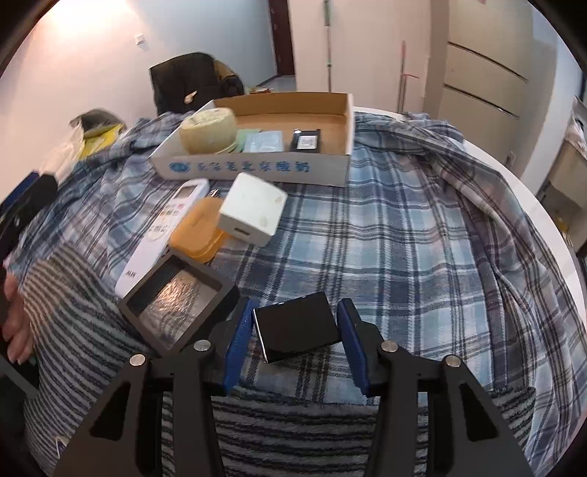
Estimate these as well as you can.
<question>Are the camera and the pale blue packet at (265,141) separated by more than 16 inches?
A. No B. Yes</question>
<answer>A</answer>
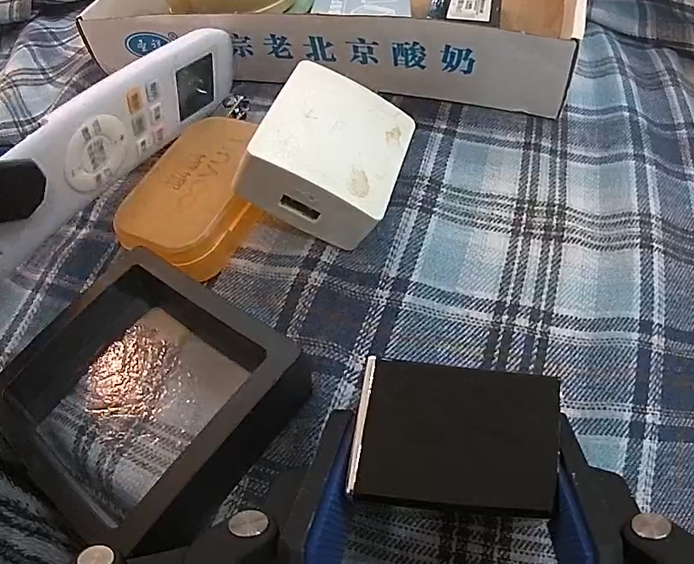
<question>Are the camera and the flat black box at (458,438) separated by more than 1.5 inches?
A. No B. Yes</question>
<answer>B</answer>
